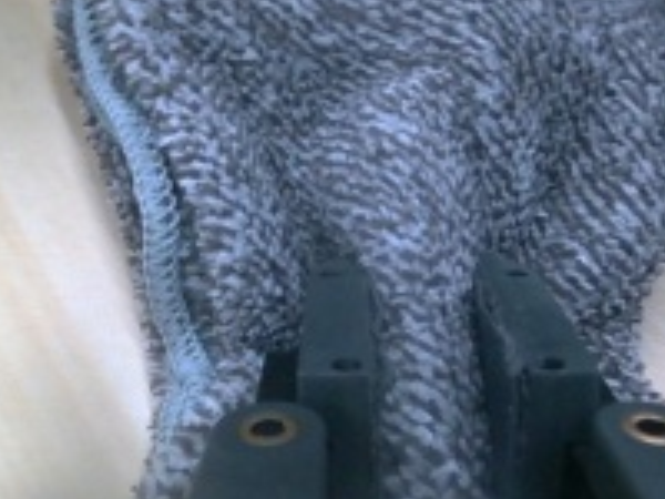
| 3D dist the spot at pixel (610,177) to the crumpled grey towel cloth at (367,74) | 0.036 metres |
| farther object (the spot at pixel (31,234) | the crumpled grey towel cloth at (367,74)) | the spot at pixel (31,234) |
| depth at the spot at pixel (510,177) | 0.099 metres |
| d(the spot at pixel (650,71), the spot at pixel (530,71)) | 0.017 metres |
